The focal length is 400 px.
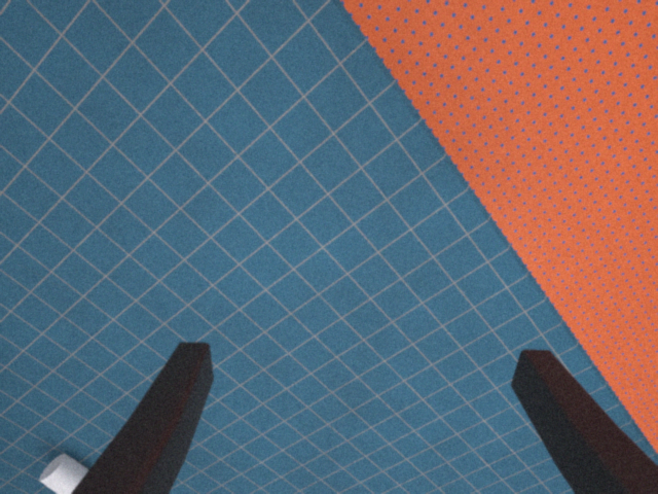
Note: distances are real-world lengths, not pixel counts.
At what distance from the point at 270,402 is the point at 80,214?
117 millimetres

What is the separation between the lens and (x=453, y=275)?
159mm

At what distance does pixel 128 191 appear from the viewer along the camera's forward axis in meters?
0.145

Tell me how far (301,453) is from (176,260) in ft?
0.402

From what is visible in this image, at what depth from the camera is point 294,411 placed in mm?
194

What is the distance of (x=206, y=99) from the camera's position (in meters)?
0.131

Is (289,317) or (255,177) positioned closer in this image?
(255,177)

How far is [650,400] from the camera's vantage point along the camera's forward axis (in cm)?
131.5

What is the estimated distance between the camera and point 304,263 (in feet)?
0.517

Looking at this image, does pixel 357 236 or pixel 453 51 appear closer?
pixel 357 236

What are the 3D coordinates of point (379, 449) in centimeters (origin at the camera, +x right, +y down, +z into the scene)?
(2.6, 10.4, 20.5)

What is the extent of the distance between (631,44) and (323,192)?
1051 millimetres

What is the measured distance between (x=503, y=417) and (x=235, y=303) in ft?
0.460

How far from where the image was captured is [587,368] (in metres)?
0.180

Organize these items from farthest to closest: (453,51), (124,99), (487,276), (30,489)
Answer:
(453,51) > (30,489) > (487,276) > (124,99)

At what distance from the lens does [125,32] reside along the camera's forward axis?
0.402 ft

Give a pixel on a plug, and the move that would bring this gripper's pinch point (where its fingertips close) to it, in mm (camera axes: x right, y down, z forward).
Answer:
(63, 474), offset (-142, 89, 115)

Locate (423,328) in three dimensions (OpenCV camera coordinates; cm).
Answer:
(4.0, 3.5, 17.1)
